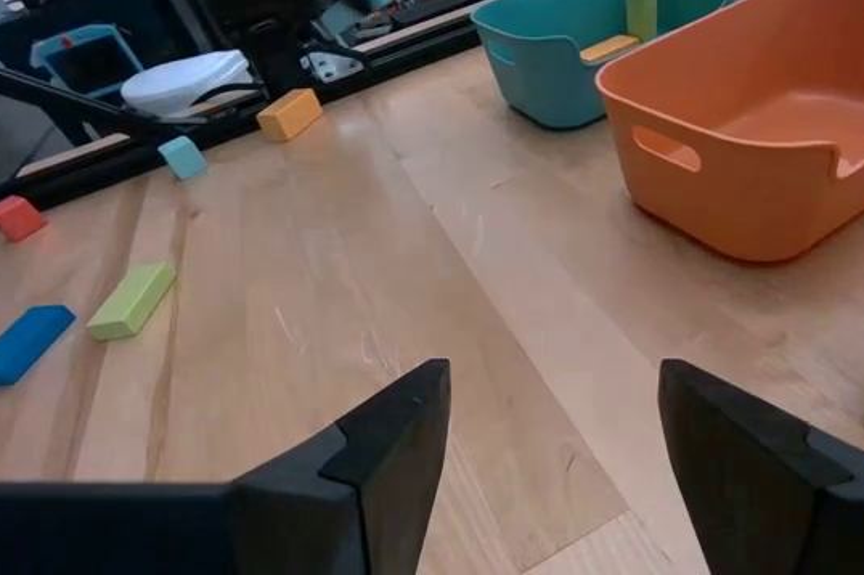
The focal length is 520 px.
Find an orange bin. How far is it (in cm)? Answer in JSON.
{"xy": [789, 106], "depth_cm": 37.1}
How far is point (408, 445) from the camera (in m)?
0.077
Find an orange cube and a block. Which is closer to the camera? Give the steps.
Orange cube: at (15, 219), depth ~ 49.3 cm
Block: at (122, 315), depth ~ 34.0 cm
Compare the depths: 34.0 < 49.3
Closer: block
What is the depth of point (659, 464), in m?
0.206
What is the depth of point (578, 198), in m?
0.352
